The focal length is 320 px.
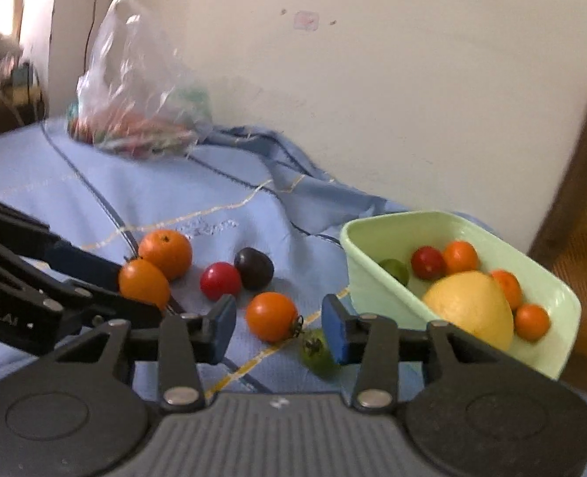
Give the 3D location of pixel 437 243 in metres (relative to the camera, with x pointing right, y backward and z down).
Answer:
(0.137, -0.293, 0.006)

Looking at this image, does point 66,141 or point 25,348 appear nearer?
point 25,348

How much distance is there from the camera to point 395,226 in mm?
260

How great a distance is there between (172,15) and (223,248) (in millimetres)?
468

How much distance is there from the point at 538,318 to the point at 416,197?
203 millimetres

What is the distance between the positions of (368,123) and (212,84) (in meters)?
0.261

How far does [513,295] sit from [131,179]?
1.283 feet

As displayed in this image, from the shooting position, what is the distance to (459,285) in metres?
0.170

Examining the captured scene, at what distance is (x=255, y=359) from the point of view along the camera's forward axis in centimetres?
17.1

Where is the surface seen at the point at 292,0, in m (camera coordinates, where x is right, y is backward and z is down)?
(0.002, -0.345, -0.308)

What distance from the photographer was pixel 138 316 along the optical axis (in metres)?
0.135

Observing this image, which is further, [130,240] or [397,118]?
[397,118]

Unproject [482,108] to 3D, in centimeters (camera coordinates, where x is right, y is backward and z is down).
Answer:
(19.9, -28.3, -13.2)

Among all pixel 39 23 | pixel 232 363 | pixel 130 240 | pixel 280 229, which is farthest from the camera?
pixel 39 23

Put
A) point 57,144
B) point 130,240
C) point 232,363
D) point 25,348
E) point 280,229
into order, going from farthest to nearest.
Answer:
1. point 57,144
2. point 280,229
3. point 130,240
4. point 232,363
5. point 25,348

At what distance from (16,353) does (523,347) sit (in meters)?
0.344

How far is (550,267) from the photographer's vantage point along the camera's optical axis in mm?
275

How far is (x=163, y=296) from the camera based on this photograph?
18.0 cm

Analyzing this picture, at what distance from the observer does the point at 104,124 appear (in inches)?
15.35

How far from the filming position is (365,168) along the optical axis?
0.388 m

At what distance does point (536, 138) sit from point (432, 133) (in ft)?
0.394

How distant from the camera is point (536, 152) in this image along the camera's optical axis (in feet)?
0.863

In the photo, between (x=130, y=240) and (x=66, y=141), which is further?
(x=66, y=141)
